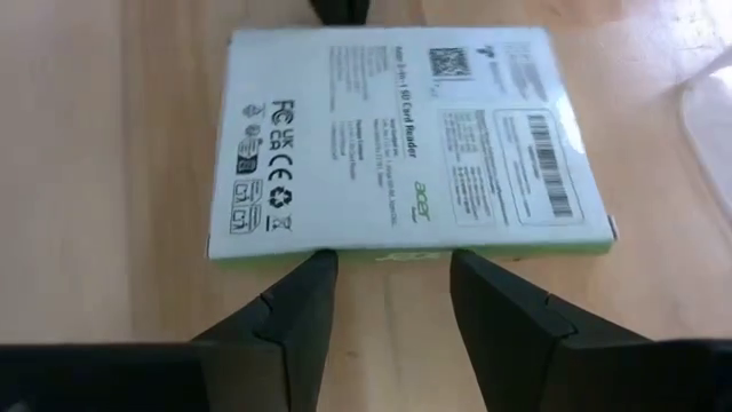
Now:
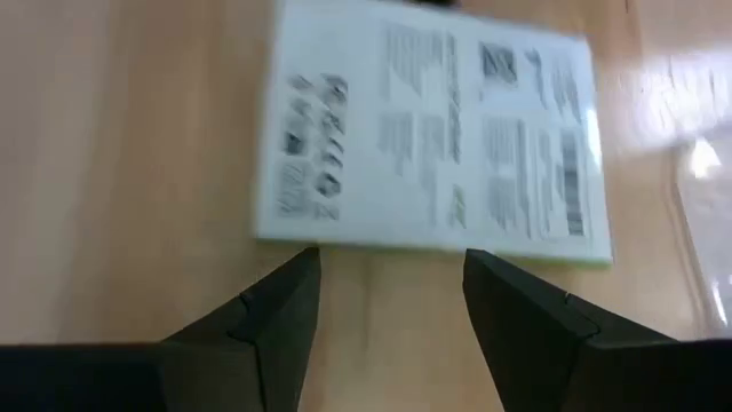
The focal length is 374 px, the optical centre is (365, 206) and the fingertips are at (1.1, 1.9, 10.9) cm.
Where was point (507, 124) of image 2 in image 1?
[464, 114]
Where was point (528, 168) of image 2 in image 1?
[495, 153]
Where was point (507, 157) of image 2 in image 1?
[468, 145]
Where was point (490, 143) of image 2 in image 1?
[447, 135]
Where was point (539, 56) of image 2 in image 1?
[492, 49]
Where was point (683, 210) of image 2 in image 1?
[698, 154]
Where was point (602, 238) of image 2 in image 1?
[596, 215]
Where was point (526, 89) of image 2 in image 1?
[482, 80]
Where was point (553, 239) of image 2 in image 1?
[536, 223]
